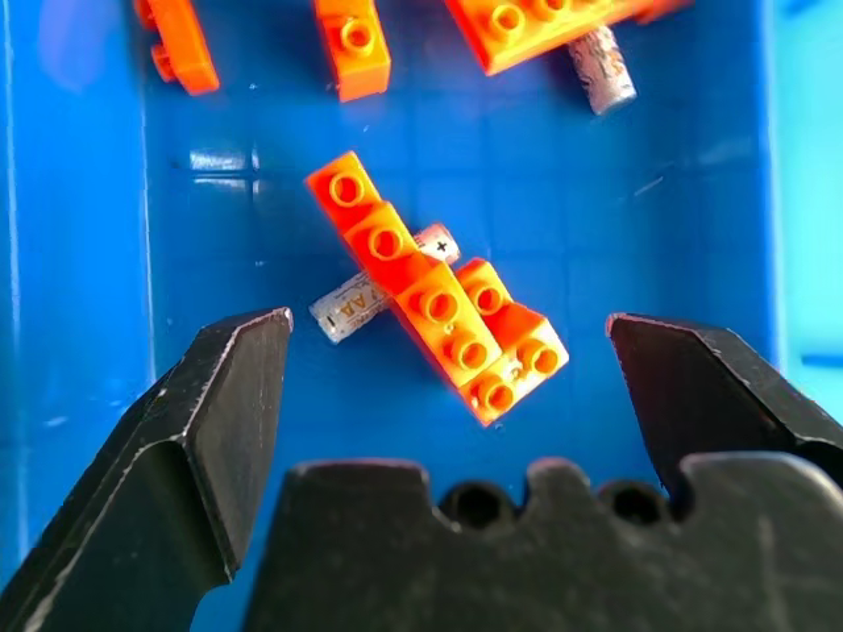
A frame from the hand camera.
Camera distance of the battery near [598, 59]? Around 16.6 cm.
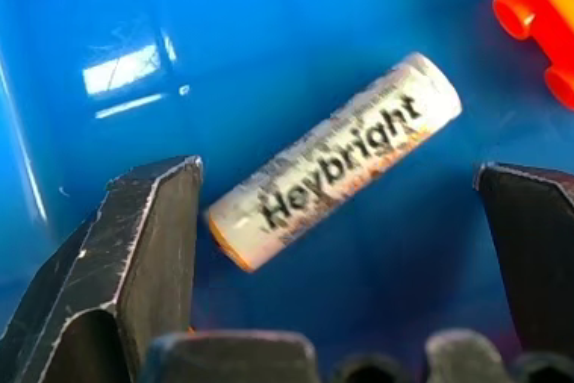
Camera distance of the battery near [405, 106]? Around 9.8 cm.
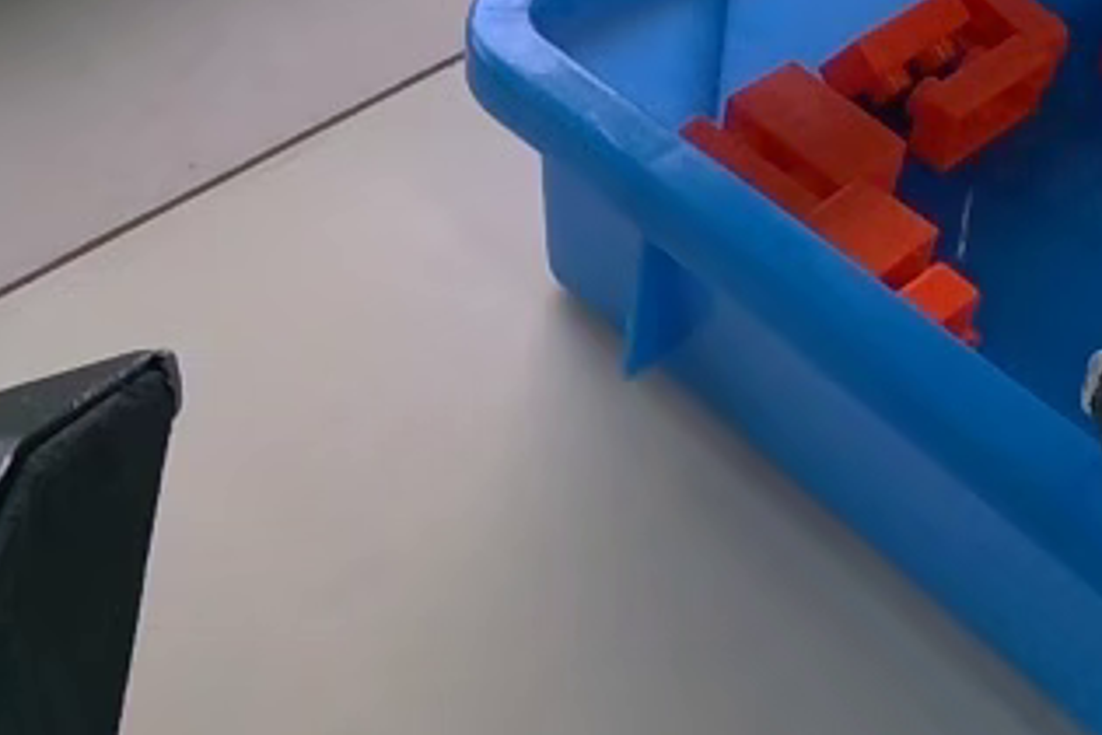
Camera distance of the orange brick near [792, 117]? Around 24.2 cm.
